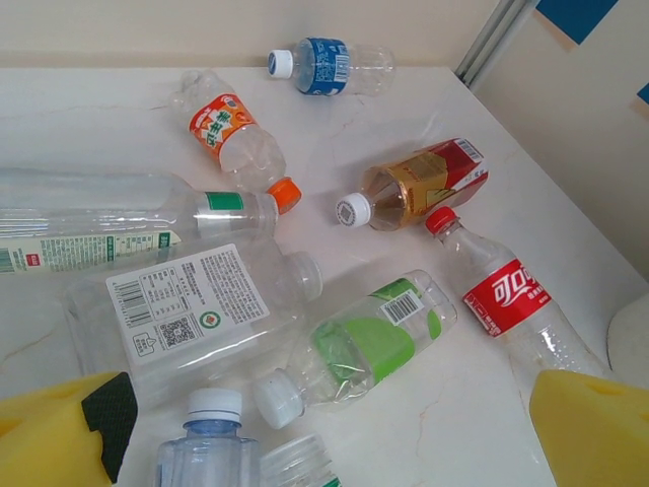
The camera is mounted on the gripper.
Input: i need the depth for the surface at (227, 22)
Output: About 0.445 m from the camera.
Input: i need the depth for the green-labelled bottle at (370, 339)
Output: About 0.266 m from the camera.
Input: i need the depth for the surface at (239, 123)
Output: About 0.345 m from the camera.
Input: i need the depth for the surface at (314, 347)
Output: About 0.265 m from the camera.
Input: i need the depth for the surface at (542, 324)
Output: About 0.333 m from the camera.
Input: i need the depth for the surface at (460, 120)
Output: About 0.598 m from the camera.
